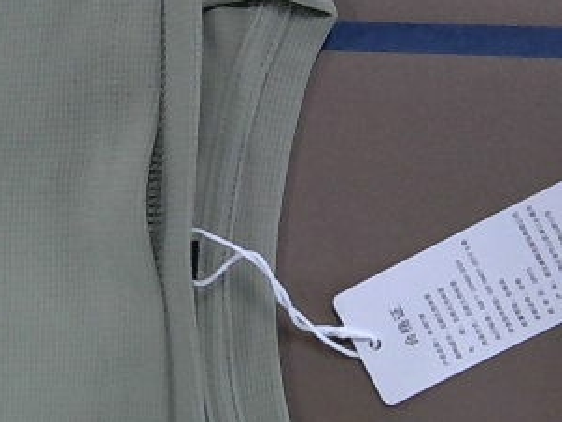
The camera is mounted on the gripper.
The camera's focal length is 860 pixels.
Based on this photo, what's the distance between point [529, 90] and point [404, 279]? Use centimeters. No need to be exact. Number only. 7
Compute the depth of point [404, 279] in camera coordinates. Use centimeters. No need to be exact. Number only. 28
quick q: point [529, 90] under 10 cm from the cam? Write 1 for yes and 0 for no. 0
